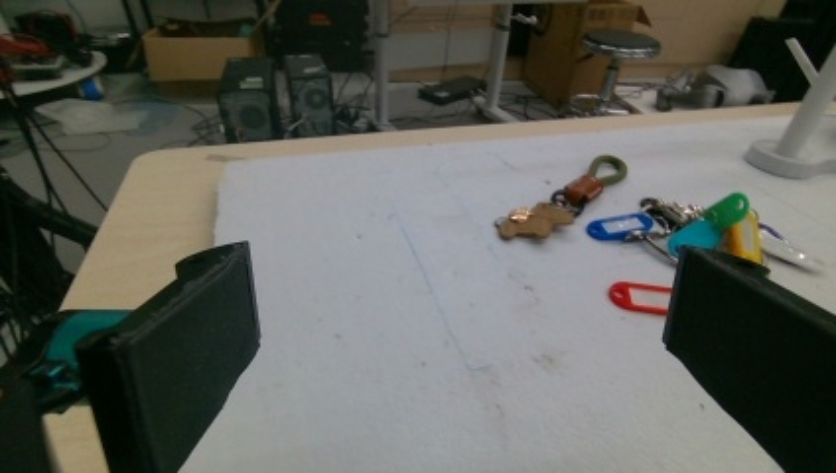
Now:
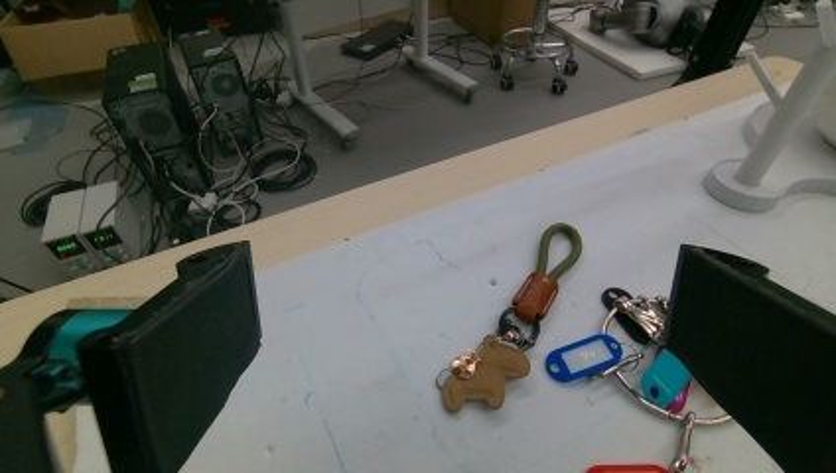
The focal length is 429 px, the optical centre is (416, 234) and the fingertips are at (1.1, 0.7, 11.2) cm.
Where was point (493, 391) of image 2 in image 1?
[541, 229]
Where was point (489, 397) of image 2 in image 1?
[538, 231]
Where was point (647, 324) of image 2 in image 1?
[677, 217]
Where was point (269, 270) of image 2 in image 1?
[365, 151]
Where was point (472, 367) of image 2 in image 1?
[525, 217]
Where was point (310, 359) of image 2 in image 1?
[395, 198]
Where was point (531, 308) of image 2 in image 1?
[578, 191]
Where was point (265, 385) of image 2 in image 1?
[358, 205]
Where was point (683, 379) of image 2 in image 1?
[708, 244]
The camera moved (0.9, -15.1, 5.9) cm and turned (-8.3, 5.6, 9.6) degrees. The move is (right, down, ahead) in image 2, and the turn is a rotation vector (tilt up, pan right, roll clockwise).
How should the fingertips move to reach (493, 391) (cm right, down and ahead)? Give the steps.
Match in image 1: (541, 229)
Lens distortion: small
With the camera's turn undone = (541, 229) rotated by (8.3, -5.6, -9.6) degrees = (491, 150)
Shift in y = 150 − 391 = -241 px
Pixels from centre = 150 − 234 = -84 px
Depth = (focal length × move down − pixels from centre × move ahead) ÷ shift = (429 × (-15.1) − (-84) × 5.9) ÷ (-241) = (-6477.9 − (-495.6)) ÷ (-241) = -5982.3 ÷ (-241) = 24.8 cm
Right of the camera = (x − centre x) × depth ÷ focal length = (493 − 416) × 24.8 ÷ 429 = 4.5 cm
Down from the camera = (y − centre y) × depth ÷ focal length = (391 − 234) × 24.8 ÷ 429 = 9.1 cm
From the fingertips = (right, down, depth) − fingertips = (4.5, 9.1, 24.8) − (1.1, 0.7, 11.2) = (3.4, 8.4, 13.6) cm
Between the fingers? no
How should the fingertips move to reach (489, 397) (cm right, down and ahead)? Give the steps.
Match in image 1: (538, 231)
Lens distortion: small
With the camera's turn undone = (538, 231) rotated by (8.3, -5.6, -9.6) degrees = (488, 153)
Shift in y = 153 − 397 = -244 px
Pixels from centre = 153 − 234 = -81 px
Depth = (focal length × move down − pixels from centre × move ahead) ÷ shift = (429 × (-15.1) − (-81) × 5.9) ÷ (-244) = (-6477.9 − (-477.9)) ÷ (-244) = -6000 ÷ (-244) = 24.6 cm
Right of the camera = (x − centre x) × depth ÷ focal length = (489 − 416) × 24.6 ÷ 429 = 4.2 cm
Down from the camera = (y − centre y) × depth ÷ focal length = (397 − 234) × 24.6 ÷ 429 = 9.3 cm
From the fingertips = (right, down, depth) − fingertips = (4.2, 9.3, 24.6) − (1.1, 0.7, 11.2) = (3.1, 8.6, 13.4) cm
Between the fingers? no
